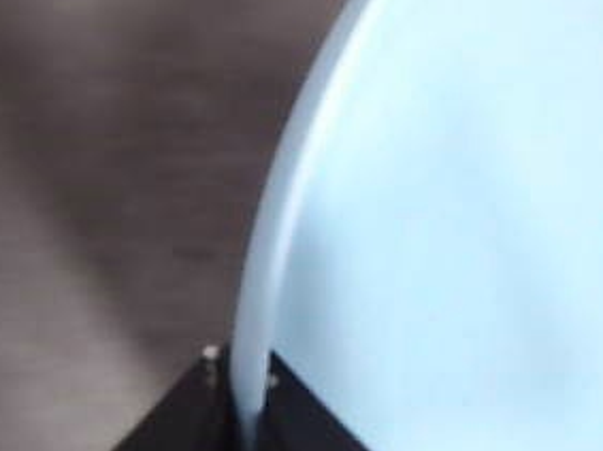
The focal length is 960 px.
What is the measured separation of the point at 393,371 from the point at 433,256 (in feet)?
0.065

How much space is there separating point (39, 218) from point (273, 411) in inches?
6.15

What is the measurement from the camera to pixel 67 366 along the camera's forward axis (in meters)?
0.245

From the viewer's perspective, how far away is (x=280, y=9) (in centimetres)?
27.7

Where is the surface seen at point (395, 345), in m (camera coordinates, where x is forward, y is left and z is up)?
(0.158, -0.015, -0.019)

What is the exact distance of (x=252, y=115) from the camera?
26.8 cm

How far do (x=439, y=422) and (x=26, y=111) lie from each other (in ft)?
0.481

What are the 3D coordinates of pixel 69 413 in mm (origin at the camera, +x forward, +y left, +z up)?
(243, 59, -48)

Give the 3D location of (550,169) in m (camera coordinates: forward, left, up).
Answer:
(0.172, -0.043, 0.010)

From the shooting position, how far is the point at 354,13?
0.389 ft

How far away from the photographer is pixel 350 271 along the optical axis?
150mm

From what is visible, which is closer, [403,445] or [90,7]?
[403,445]

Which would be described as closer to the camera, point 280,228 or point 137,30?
point 280,228

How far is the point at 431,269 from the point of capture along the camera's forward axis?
0.161 m

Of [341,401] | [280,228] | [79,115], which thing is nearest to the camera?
[280,228]

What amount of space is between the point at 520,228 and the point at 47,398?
0.434ft

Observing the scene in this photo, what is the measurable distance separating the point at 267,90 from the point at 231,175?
0.090 ft

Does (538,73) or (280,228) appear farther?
(538,73)

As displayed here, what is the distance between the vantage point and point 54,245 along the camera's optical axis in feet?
0.820

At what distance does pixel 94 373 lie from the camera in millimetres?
246

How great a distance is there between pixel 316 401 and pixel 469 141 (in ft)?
0.207

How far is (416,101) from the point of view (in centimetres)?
15.2

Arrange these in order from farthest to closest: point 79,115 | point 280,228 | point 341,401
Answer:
point 79,115
point 341,401
point 280,228
